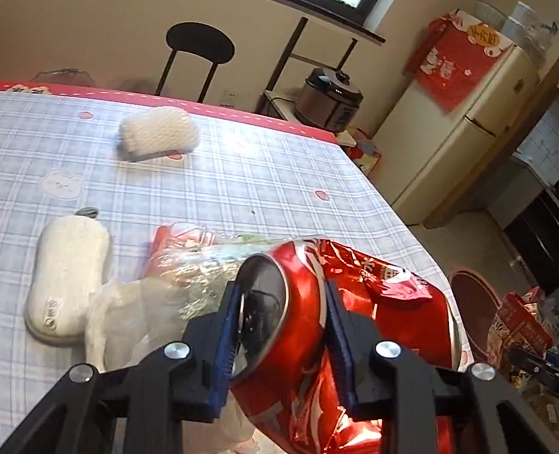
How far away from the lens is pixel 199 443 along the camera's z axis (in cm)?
19.6

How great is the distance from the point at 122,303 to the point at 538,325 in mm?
382

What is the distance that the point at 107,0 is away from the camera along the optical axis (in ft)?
2.807

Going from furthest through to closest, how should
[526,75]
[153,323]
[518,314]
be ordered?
[526,75] > [518,314] > [153,323]

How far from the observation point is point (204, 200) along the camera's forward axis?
17.67 inches

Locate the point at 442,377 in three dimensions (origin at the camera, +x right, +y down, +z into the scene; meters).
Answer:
(0.045, 0.042, 0.073)

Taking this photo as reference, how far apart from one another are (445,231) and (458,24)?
1.574 metres

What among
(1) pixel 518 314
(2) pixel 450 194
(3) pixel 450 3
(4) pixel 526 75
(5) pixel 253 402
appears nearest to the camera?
(5) pixel 253 402

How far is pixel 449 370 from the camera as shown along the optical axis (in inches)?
2.92

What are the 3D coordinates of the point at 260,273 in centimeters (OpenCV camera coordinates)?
(-0.7, 1.8, 12.0)

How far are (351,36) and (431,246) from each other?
4.860ft

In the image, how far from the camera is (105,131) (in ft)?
1.473

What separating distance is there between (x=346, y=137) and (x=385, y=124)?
501 millimetres

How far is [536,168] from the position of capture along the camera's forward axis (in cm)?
265.0

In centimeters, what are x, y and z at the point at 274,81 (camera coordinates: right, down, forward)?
(-2.9, -74.5, 152.3)

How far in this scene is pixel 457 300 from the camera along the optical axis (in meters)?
0.736

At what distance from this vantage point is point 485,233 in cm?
270.2

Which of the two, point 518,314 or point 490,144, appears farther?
point 490,144

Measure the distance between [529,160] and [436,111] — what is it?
2.224m

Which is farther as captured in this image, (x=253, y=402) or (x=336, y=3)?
(x=336, y=3)

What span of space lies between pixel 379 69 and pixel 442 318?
1.925 metres

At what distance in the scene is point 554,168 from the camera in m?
2.604
